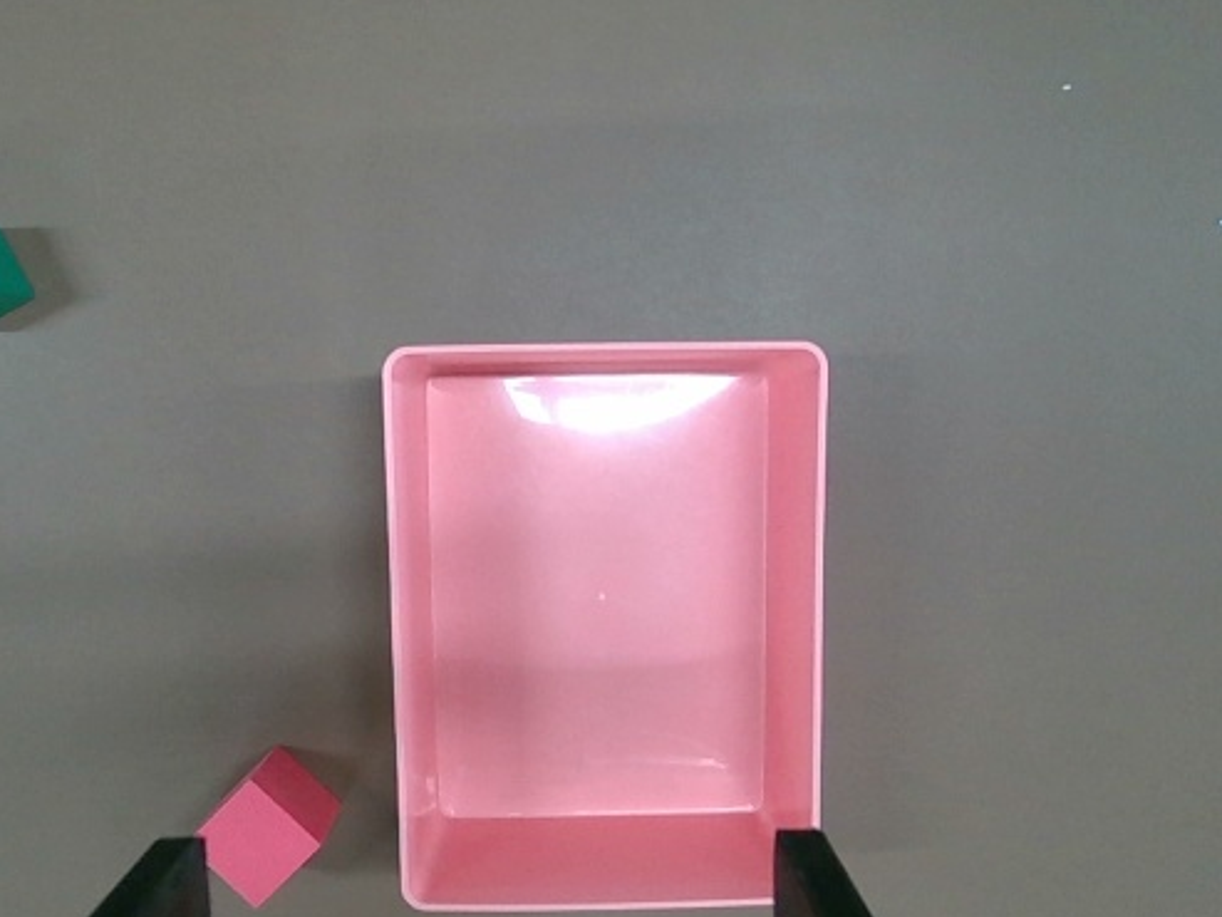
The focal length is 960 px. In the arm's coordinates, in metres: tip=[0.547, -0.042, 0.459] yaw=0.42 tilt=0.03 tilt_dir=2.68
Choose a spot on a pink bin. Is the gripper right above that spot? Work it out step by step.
Pink bin: pixel (405, 620)
Where the gripper would land: (547, 526)
Offset right in the image ≈ -0.080 m
Offset up in the image ≈ -0.043 m
Image right, in the arm's axes = (cos(yaw), sin(yaw)) = (cos(0.42), sin(0.42)) = (0.913, 0.408)
Image up, in the arm's axes = (-sin(yaw), cos(yaw)) = (-0.408, 0.913)
Move = offset right × image right + offset up × image up = -0.080 × (0.913, 0.408) + (-0.043) × (-0.408, 0.913) = (-0.055, -0.072) m
Target = tip + move = (0.547, -0.042) + (-0.055, -0.072) = (0.492, -0.114) m
Distance to move = √((-0.055)² + (-0.072)²) = 0.091 m
Lined up (within 0.02 m)? 0.091 ≥ 0.02, so no
